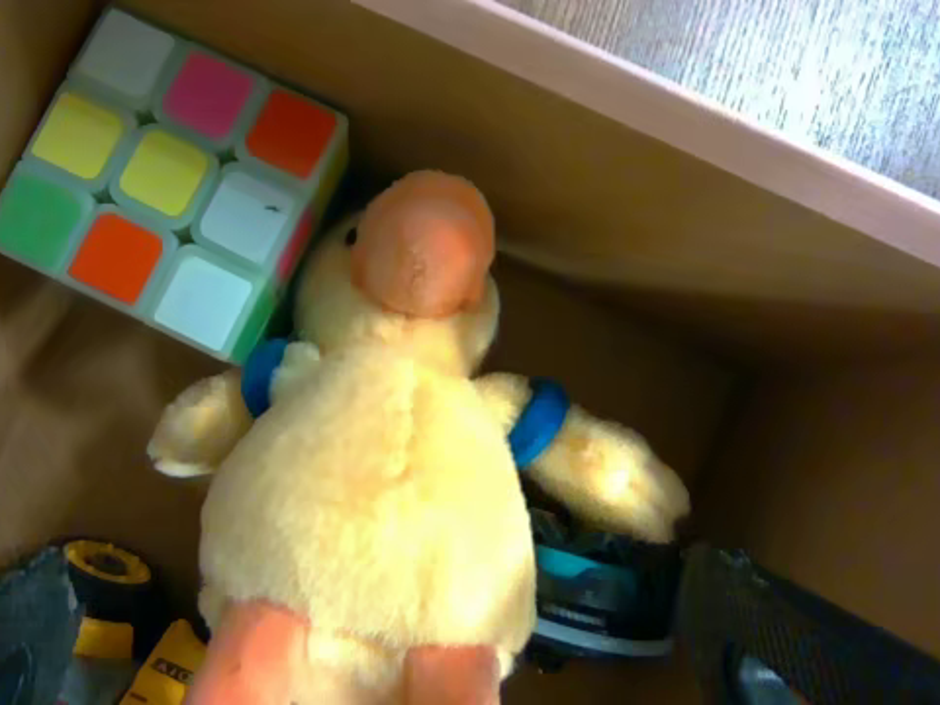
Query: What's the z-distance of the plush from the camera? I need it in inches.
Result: About 3.9 inches.
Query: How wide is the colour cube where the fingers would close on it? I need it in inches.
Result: Approximately 2.3 inches.
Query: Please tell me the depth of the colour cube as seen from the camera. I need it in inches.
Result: I'd estimate 5.0 inches.
